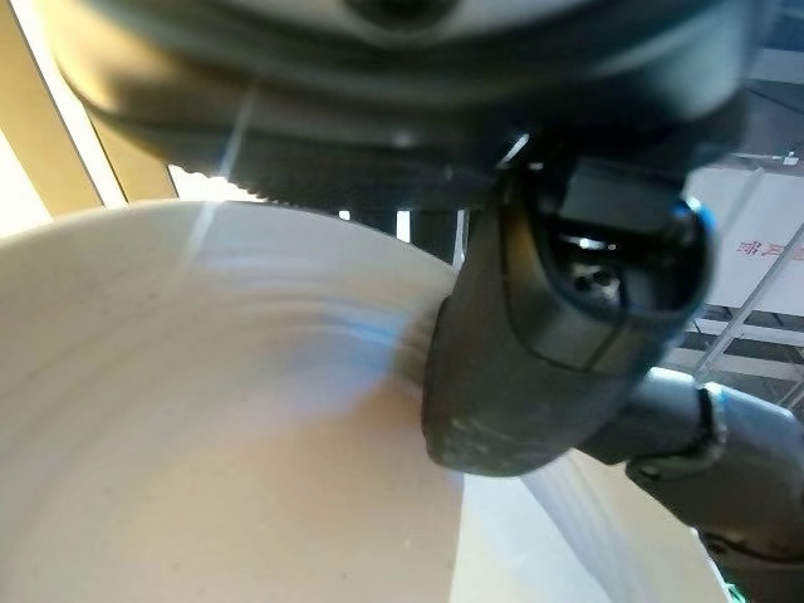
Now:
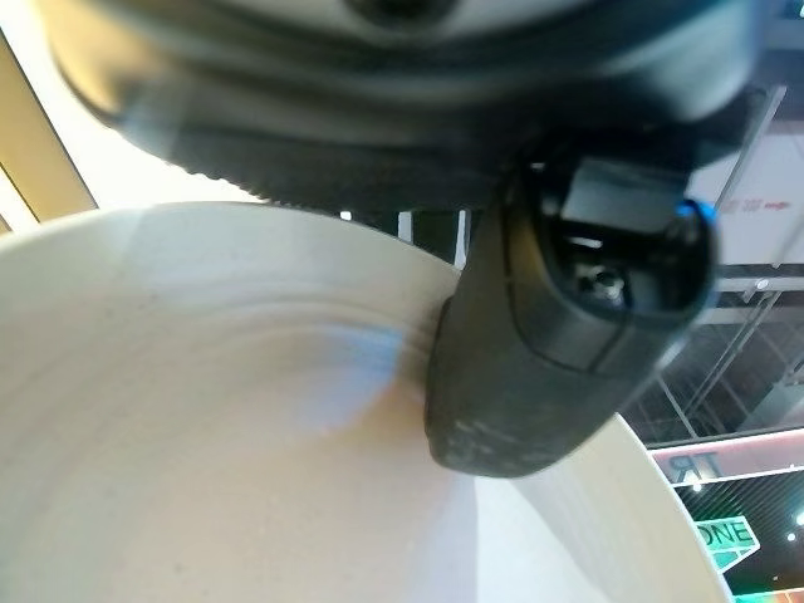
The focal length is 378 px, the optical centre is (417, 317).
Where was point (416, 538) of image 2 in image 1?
[345, 505]
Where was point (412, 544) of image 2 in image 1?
[339, 510]
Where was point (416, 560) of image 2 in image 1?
[340, 527]
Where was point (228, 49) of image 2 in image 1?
on the gripper
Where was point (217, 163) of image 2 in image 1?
on the gripper
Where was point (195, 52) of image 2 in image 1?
on the gripper
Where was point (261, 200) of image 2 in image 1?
on the gripper
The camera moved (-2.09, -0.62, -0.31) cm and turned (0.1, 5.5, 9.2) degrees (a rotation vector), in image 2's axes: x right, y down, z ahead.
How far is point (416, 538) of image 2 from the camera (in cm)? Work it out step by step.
Same point in image 1: (345, 505)
Lens distortion: small
Corrected for the turn = (345, 505) rotated by (-0.1, -5.5, -9.2) degrees = (339, 522)
Parallax in x = 339 - 416 = -77 px
Pixels from centre = 339 - 417 = -78 px
Depth = (focal length * move right - pixels from centre * move ahead) / parallax = (378 * (-2.09) - (-78) * (-0.31)) / (-77) = (-790.02 - 24.18) / (-77) = -814.2 / (-77) = 10.6 cm
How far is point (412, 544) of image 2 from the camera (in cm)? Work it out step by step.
Same point in image 1: (339, 510)
Lens distortion: small
Corrected for the turn = (339, 510) rotated by (-0.1, -5.5, -9.2) degrees = (333, 528)
Parallax in x = 333 - 412 = -79 px
Pixels from centre = 333 - 417 = -84 px
Depth = (focal length * move right - pixels from centre * move ahead) / parallax = (378 * (-2.09) - (-84) * (-0.31)) / (-79) = (-790.02 - 26.04) / (-79) = -816.06 / (-79) = 10.3 cm
